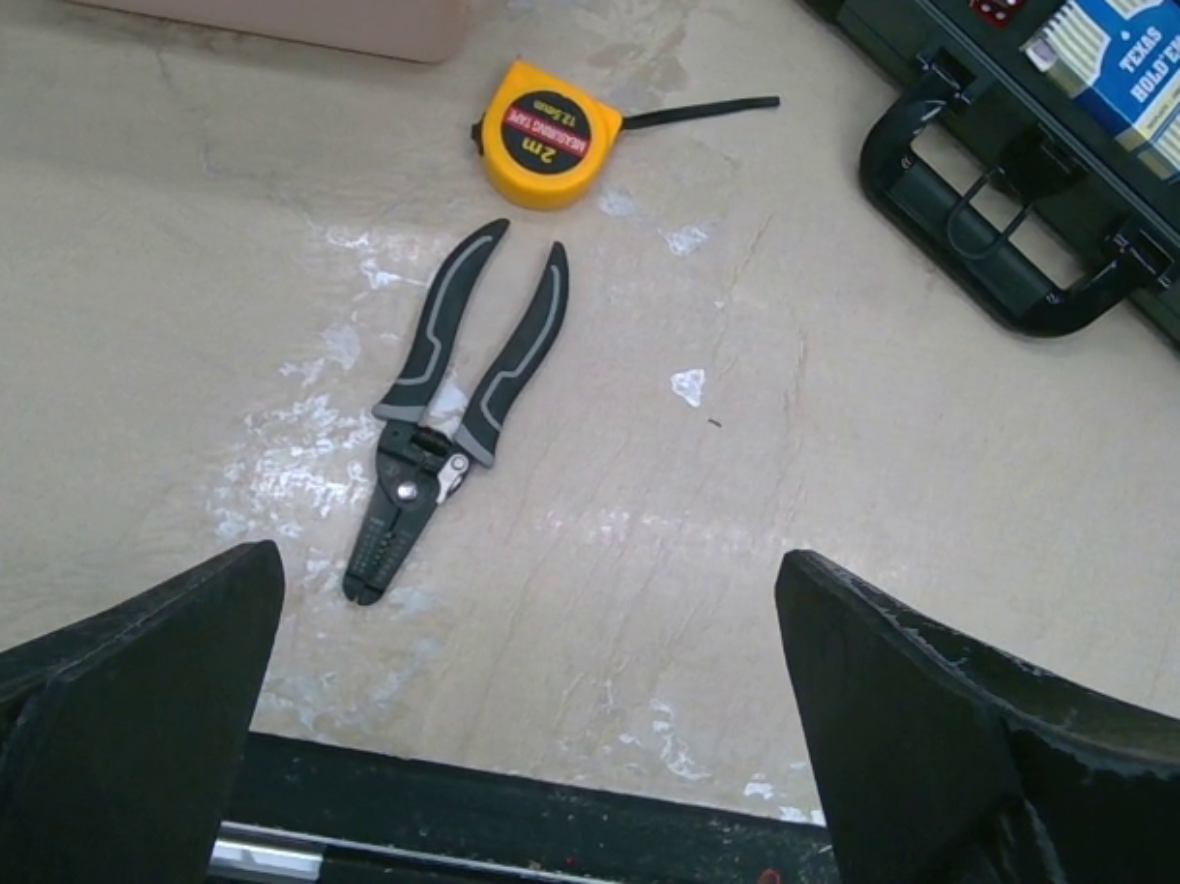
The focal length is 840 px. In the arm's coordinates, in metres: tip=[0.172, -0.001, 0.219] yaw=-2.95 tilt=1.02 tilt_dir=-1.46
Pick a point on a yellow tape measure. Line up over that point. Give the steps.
Yellow tape measure: pixel (544, 130)
Where the gripper would land: (483, 568)
Offset right in the image ~ 0.022 m
Offset up in the image ~ 0.190 m
Image right, in the arm's axes = (cos(yaw), sin(yaw)) = (cos(-2.95), sin(-2.95)) = (-0.982, -0.190)
Image up, in the arm's axes = (-sin(yaw), cos(yaw)) = (0.190, -0.982)
Move = offset right * image right + offset up * image up = 0.022 * (-0.982, -0.190) + 0.190 * (0.190, -0.982) = (0.014, -0.191) m
Goal = tip + move = (0.172, -0.001) + (0.014, -0.191) = (0.186, -0.192) m
Distance to move = sqrt(0.014**2 + (-0.191)**2) = 0.192 m
Lined up before the move (within 0.02 m)? 0.192 >= 0.02, so no
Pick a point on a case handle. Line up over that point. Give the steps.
Case handle: pixel (919, 202)
Where the gripper would land: (483, 568)
Offset right in the image ~ 0.200 m
Offset up in the image ~ 0.171 m
Image right, in the arm's axes = (cos(yaw), sin(yaw)) = (cos(-2.95), sin(-2.95)) = (-0.982, -0.190)
Image up, in the arm's axes = (-sin(yaw), cos(yaw)) = (0.190, -0.982)
Move = offset right * image right + offset up * image up = 0.200 * (-0.982, -0.190) + 0.171 * (0.190, -0.982) = (-0.164, -0.206) m
Goal = tip + move = (0.172, -0.001) + (-0.164, -0.206) = (0.008, -0.207) m
Distance to move = sqrt((-0.164)**2 + (-0.206)**2) = 0.263 m
Lined up before the move (within 0.02 m)? 0.263 >= 0.02, so no
